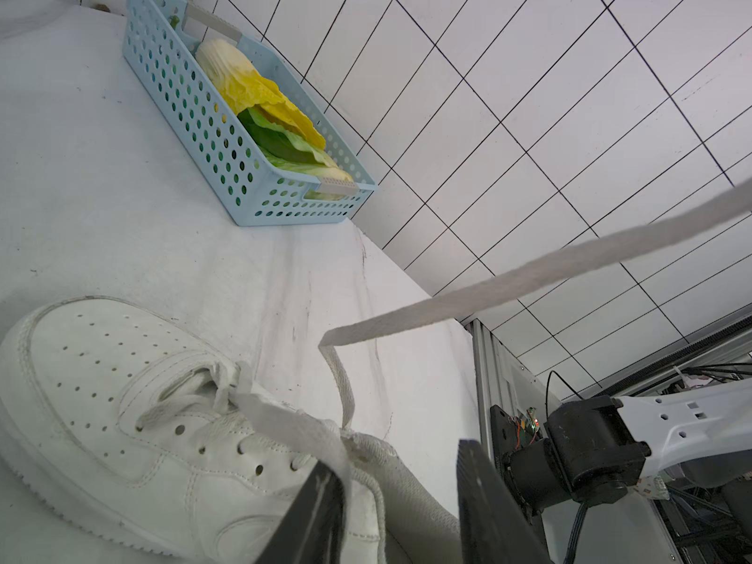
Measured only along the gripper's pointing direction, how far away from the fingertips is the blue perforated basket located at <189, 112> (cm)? Still 30.7 cm.
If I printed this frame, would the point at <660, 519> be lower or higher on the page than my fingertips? In the frame, the point at <660, 519> appears lower than the fingertips.
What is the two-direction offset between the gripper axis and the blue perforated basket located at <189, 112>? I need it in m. You'd move 0.202 m to the left and 0.089 m up.
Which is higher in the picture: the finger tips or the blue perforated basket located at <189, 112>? In the picture, the blue perforated basket located at <189, 112> appears higher than the finger tips.
